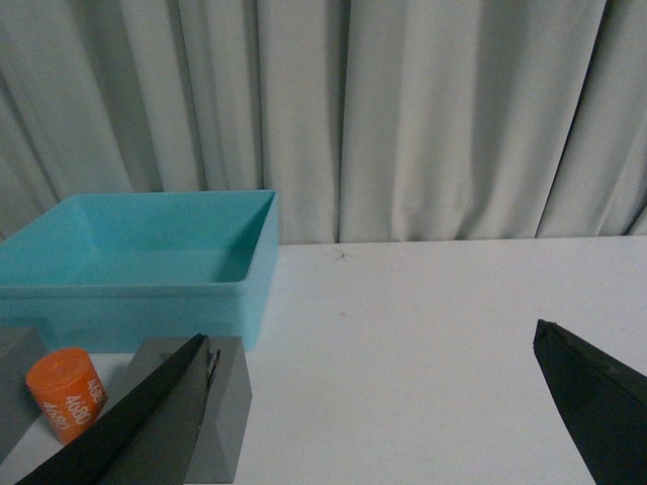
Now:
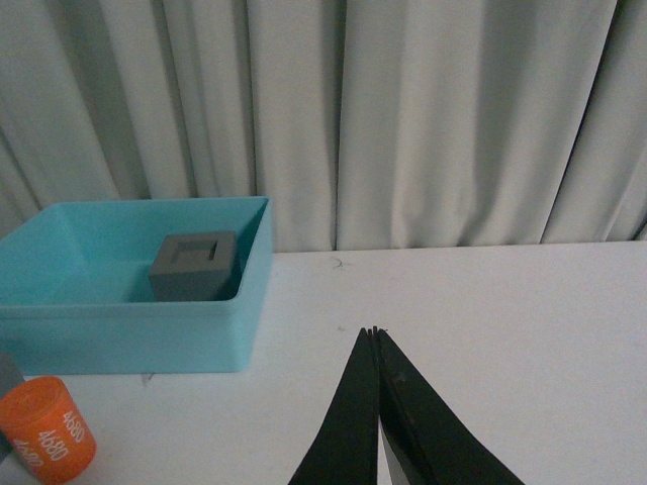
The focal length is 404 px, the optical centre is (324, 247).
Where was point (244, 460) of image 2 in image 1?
[252, 429]
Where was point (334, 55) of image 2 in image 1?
[338, 55]
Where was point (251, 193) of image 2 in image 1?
[258, 187]
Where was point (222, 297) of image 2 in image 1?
[233, 279]
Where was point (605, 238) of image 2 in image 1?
[597, 233]
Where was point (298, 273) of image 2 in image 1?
[303, 263]
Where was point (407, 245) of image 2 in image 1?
[407, 238]
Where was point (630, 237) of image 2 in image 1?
[622, 232]
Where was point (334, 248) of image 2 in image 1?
[336, 240]
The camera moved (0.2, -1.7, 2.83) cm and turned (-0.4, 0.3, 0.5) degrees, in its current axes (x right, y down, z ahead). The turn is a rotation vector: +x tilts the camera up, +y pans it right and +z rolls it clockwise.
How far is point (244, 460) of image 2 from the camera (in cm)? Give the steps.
In image 1: (252, 429)
Lens distortion: small
With the camera's turn undone = (252, 429) rotated by (0.4, -0.3, -0.5) degrees = (252, 426)
Shift in y = 426 - 460 = -34 px
Pixels from centre = 426 - 247 = 179 px
Depth = (focal length * move down - pixels from centre * move ahead) / shift = (404 * (-1.7) - 179 * 2.83) / (-34) = (-686.8 - 506.57) / (-34) = -1193.37 / (-34) = 35.1 cm
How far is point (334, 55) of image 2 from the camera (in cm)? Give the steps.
In image 1: (338, 55)
Lens distortion: small
With the camera's turn undone = (338, 55) rotated by (0.4, -0.3, -0.5) degrees = (334, 51)
Shift in y = 51 - 55 = -4 px, too small to triangulate
Depth ~ 48.9 cm
